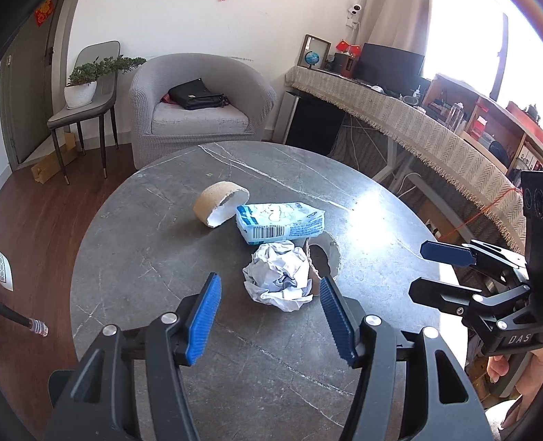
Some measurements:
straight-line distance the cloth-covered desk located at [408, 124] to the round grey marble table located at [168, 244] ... 37.6 inches
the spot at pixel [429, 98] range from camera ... 29.7 inches
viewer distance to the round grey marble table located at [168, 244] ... 6.6 inches
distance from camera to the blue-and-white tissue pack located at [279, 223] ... 6.8 inches
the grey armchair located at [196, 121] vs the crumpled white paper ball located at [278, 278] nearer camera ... the crumpled white paper ball
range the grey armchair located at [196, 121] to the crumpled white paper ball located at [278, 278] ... 36.7 inches
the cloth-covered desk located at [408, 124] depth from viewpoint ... 27.1 inches
